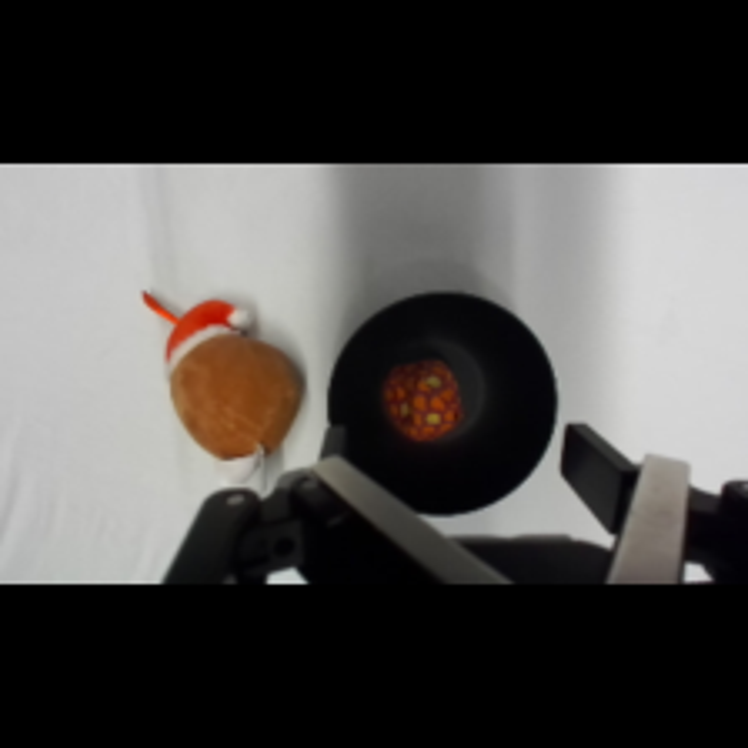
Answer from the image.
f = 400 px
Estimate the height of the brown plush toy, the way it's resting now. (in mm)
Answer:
74 mm
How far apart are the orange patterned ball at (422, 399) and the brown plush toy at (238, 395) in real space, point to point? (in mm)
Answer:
156 mm
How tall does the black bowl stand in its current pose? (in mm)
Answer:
54 mm
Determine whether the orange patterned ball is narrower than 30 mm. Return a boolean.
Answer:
false
